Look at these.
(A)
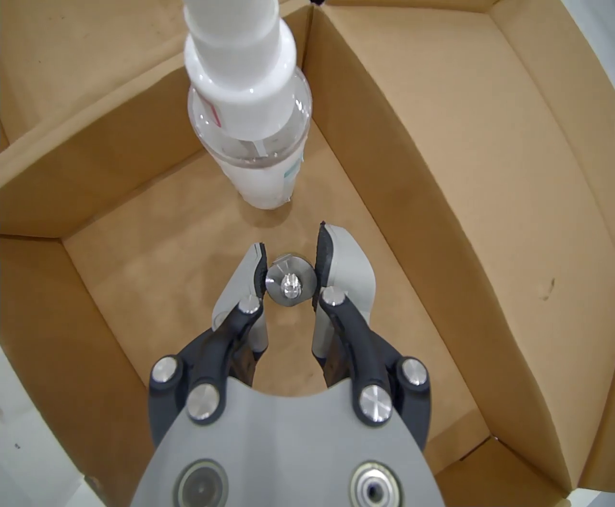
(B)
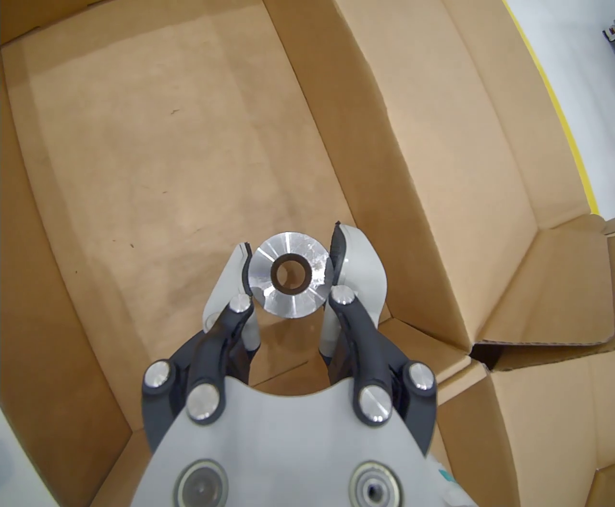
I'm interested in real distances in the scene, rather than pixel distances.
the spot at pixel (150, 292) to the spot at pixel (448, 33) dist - 33 centimetres
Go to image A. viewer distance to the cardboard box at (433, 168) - 11 centimetres
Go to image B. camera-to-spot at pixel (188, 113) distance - 16 centimetres
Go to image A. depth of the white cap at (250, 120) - 6 centimetres
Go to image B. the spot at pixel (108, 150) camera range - 15 centimetres
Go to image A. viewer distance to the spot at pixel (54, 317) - 13 centimetres
